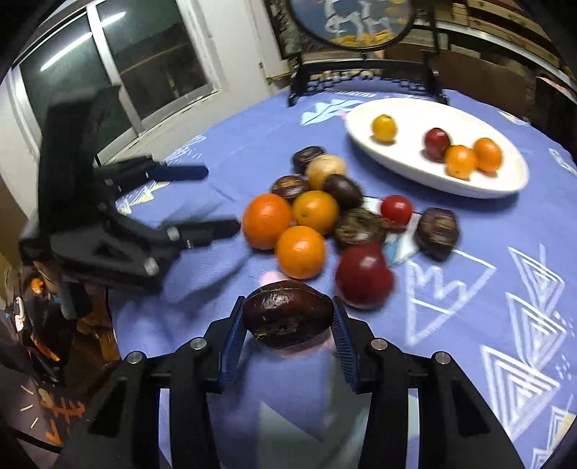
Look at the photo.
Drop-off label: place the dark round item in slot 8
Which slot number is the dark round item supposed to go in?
It is supposed to go in slot 8.

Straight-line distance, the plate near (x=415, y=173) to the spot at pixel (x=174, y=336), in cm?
24.4

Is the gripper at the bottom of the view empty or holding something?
It is holding a shiny, dark round item between its two fingers.

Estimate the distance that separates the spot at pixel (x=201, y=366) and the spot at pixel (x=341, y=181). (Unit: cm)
16.0

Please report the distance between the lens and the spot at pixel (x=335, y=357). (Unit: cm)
12.2

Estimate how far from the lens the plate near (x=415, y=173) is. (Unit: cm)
16.7

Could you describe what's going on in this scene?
A black gripper is holding a shiny, dark round item above a table with a patterned blue-purple cloth. Behind it are a cluster of orange, red and dark brown round items and a white dish with a few more in it. Another black mechanical device reaches in from the left.

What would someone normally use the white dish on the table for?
It is normally used for holding or serving food.

